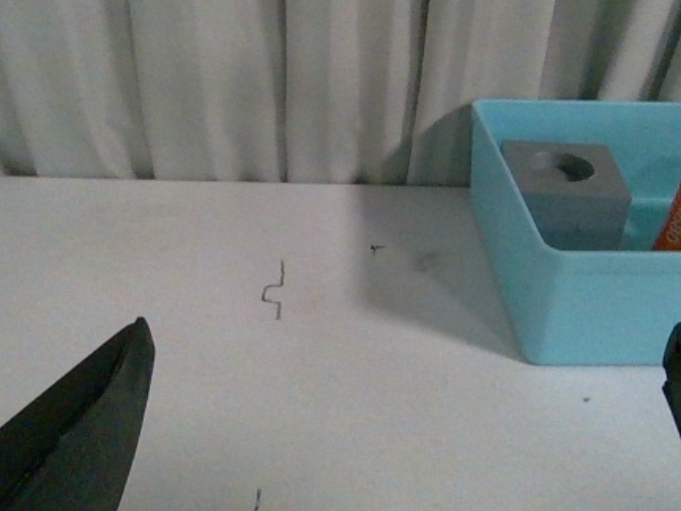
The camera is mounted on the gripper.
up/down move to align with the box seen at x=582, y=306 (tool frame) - 189 mm down
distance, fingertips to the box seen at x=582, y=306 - 333 mm
